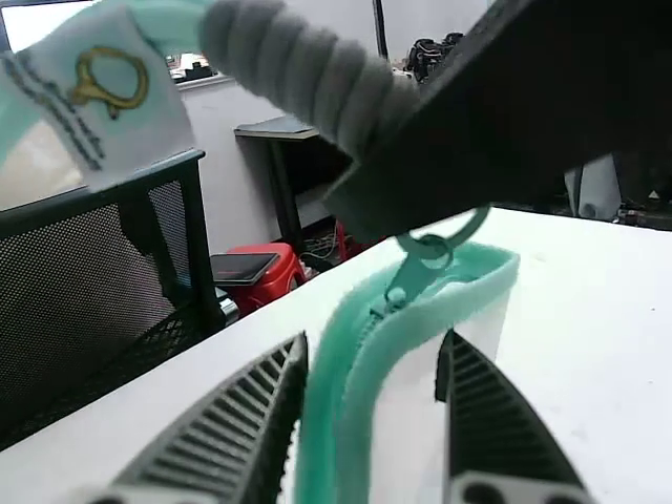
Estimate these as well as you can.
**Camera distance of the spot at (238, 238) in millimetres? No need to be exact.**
2573 mm

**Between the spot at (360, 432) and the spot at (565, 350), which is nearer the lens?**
the spot at (360, 432)

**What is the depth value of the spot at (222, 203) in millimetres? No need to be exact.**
2473 mm

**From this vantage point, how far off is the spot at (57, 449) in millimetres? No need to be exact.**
452 mm

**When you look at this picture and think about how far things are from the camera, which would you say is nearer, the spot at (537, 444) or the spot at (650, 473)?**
the spot at (537, 444)

